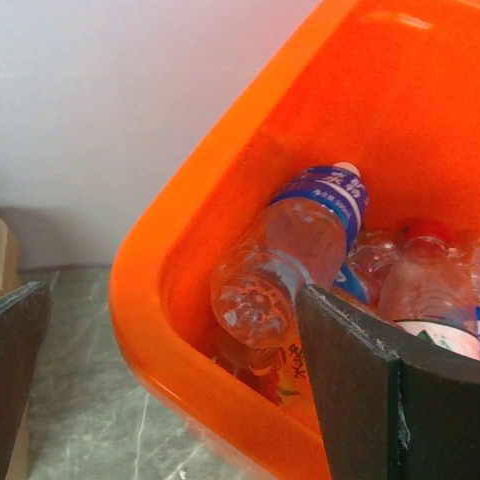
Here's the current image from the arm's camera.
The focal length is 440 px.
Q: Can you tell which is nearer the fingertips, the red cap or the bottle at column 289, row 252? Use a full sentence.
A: When the red cap and the bottle at column 289, row 252 are compared by distance to the fingertips, the closer is the bottle.
